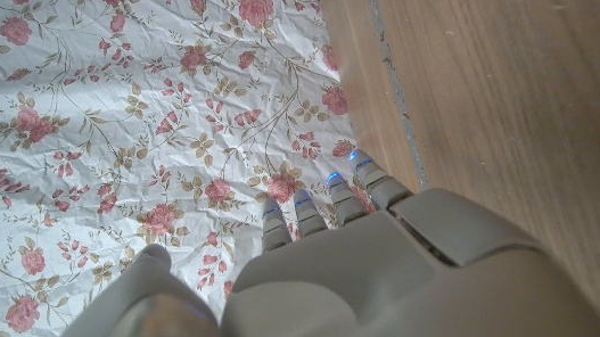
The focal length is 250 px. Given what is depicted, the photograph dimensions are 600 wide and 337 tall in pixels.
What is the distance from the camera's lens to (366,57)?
34.3 centimetres

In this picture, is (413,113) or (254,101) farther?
(254,101)

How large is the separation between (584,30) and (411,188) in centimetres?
21.5

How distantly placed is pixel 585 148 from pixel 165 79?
63.7 cm

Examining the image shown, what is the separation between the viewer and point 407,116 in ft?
0.85

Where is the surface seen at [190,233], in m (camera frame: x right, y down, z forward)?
(-0.208, 0.115, 0.493)

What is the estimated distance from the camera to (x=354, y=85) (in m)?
0.44

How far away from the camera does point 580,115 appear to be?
10.1 centimetres

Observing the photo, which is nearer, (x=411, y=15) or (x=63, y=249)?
(x=411, y=15)

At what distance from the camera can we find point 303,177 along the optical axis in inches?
20.08

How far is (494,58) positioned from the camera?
13.6 cm

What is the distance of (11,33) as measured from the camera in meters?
0.60

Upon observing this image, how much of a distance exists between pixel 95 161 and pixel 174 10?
0.35m

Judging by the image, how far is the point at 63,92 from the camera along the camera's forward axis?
1.883 ft

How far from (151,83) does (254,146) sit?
263 millimetres

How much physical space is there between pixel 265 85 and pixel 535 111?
0.49 m

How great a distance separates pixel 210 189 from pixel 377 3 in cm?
41.2

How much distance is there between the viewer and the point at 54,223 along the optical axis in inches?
20.32

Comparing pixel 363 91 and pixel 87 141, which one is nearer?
pixel 363 91

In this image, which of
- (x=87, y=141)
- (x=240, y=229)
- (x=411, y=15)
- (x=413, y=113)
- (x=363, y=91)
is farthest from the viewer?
(x=87, y=141)

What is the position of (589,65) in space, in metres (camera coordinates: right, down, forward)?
(0.112, -0.037, 0.094)

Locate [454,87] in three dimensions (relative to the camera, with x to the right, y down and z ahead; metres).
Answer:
(0.110, -0.053, 0.175)

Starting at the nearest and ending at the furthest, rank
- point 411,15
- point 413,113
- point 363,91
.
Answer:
1. point 411,15
2. point 413,113
3. point 363,91
